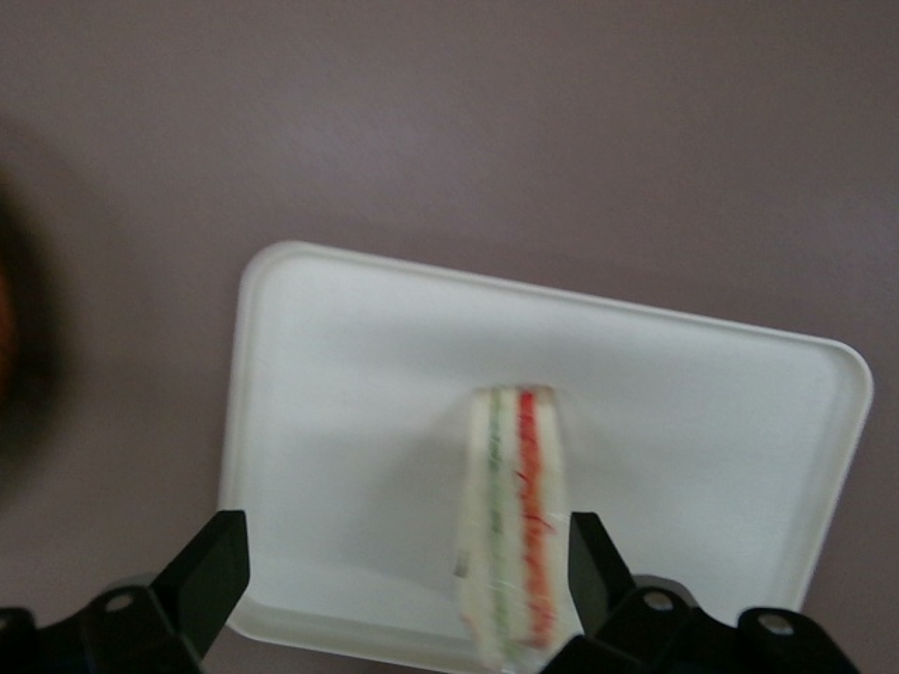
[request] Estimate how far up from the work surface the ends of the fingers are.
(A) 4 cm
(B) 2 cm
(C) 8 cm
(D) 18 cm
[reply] D
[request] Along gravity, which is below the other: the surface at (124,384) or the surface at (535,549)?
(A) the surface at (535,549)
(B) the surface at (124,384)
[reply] B
